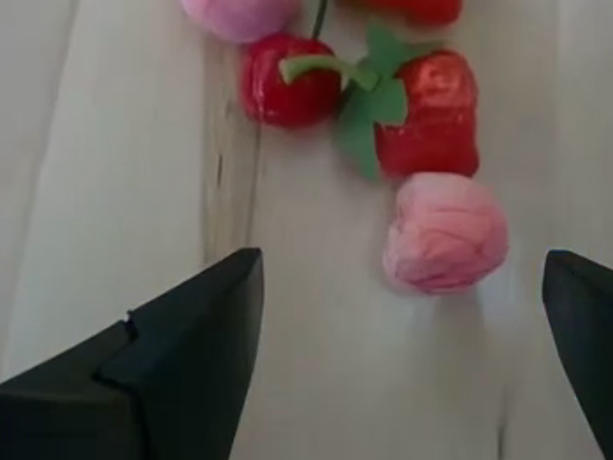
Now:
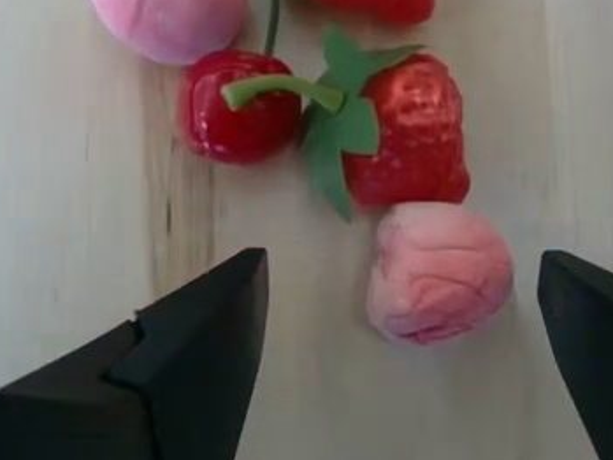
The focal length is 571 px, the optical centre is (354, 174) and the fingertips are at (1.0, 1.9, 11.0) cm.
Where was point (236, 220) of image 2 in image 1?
[276, 177]
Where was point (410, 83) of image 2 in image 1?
[435, 71]
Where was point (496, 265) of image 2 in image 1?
[494, 228]
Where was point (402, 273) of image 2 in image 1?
[415, 228]
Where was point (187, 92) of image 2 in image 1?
[246, 64]
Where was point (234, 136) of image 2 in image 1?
[285, 103]
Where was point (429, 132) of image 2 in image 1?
[448, 113]
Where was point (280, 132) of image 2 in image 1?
[322, 104]
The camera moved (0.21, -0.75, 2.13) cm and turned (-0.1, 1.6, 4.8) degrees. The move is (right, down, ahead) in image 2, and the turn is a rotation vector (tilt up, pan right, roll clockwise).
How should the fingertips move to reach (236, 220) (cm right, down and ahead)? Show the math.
In image 1: (276, 177)
Lens distortion: small
Corrected for the turn = (276, 177) rotated by (0.1, -1.6, -4.8) degrees = (260, 183)
Shift in y = 183 - 220 = -37 px
Pixels from centre = 183 - 174 = 9 px
Depth = (focal length · move down - pixels from centre · move ahead) / shift = (571 · (-0.75) - 9 · 2.13) / (-37) = (-428.25 - 19.17) / (-37) = -447.42 / (-37) = 12.1 cm
Right of the camera = (x - centre x) · depth / focal length = (236 - 354) · 12.1 / 571 = -2.5 cm
Down from the camera = (y - centre y) · depth / focal length = (220 - 174) · 12.1 / 571 = 1.0 cm
From the fingertips = (right, down, depth) - fingertips = (-2.5, 1.0, 12.1) - (1.0, 1.9, 11.0) = (-3.5, -0.9, 1.1) cm
Between the fingers? maybe
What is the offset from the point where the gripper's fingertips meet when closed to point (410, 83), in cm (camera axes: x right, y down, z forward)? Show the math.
In image 1: (435, 71)
Lens distortion: small
Corrected for the turn = (435, 71) rotated by (0.1, -1.6, -4.8) degrees = (410, 65)
Shift in y = 65 - 83 = -18 px
Pixels from centre = 65 - 174 = -109 px
Depth = (focal length · move down - pixels from centre · move ahead) / shift = (571 · (-0.75) - (-109) · 2.13) / (-18) = (-428.25 - (-232.17)) / (-18) = -196.08 / (-18) = 10.9 cm
Right of the camera = (x - centre x) · depth / focal length = (410 - 354) · 10.9 / 571 = 1.1 cm
Down from the camera = (y - centre y) · depth / focal length = (83 - 174) · 10.9 / 571 = -1.7 cm
From the fingertips = (right, down, depth) - fingertips = (1.1, -1.7, 10.9) - (1.0, 1.9, 11.0) = (0.1, -3.6, -0.1) cm
Between the fingers? no
